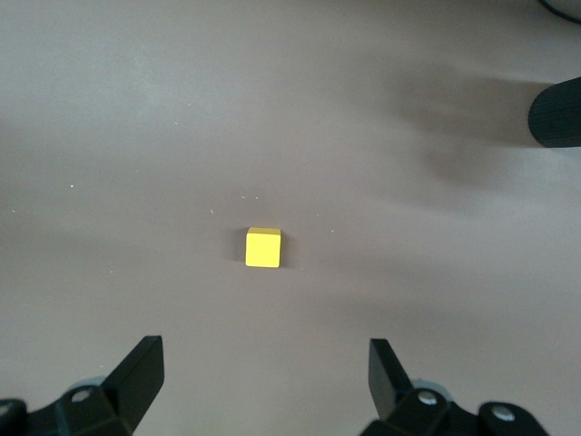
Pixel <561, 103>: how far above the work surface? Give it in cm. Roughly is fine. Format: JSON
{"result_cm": 8}
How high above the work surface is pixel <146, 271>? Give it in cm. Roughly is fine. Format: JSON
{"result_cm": 0}
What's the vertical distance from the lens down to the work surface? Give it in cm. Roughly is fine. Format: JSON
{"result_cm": 55}
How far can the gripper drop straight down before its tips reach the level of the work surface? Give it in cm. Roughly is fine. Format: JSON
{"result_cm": 40}
